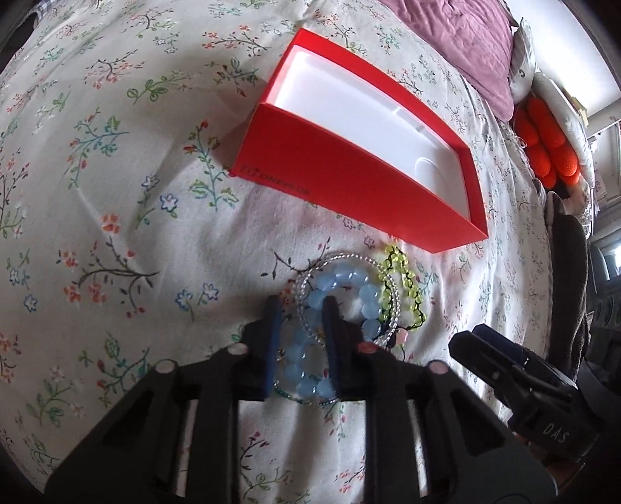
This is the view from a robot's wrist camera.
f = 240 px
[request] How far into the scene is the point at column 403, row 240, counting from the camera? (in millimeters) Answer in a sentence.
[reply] It's roughly 171 millimeters from the lens.
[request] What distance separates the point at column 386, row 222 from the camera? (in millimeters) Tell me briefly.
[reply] Looks like 151 millimeters.
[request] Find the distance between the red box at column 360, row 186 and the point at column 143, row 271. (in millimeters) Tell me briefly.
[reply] Somewhere around 115 millimeters.
